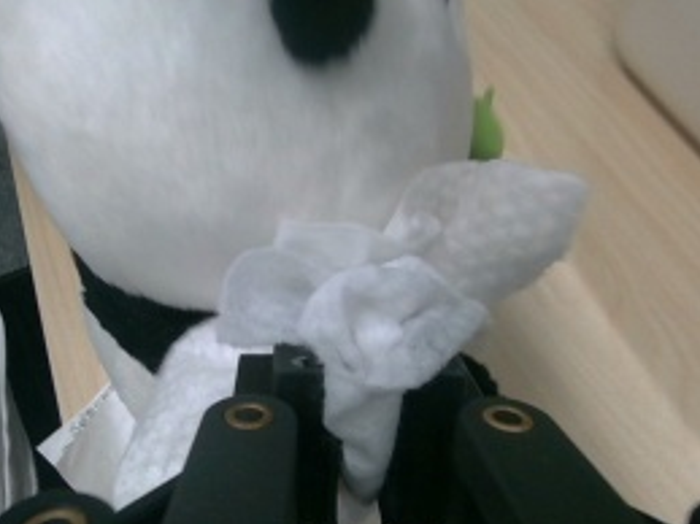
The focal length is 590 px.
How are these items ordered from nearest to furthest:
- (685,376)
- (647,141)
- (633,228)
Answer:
(685,376)
(633,228)
(647,141)

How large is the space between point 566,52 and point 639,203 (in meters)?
0.10

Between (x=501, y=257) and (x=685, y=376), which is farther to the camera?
(x=685, y=376)

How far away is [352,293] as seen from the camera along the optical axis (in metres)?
0.08

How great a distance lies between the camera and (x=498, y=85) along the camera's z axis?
33.7cm

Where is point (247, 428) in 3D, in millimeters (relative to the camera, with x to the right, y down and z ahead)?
(-12, 20, 69)

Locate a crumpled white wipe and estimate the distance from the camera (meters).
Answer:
(401, 290), 0.082 meters

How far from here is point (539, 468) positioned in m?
0.06

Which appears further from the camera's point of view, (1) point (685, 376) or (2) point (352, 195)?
(1) point (685, 376)

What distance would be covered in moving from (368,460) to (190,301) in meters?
0.05

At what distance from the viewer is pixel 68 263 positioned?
0.30m

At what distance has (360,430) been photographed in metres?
0.08

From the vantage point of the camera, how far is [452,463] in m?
0.07

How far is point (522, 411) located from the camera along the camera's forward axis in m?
0.07

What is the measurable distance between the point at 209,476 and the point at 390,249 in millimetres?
44

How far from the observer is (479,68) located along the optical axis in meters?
0.34

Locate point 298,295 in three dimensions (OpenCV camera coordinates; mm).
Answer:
(-8, 5, 90)

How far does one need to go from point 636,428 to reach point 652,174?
0.13 meters
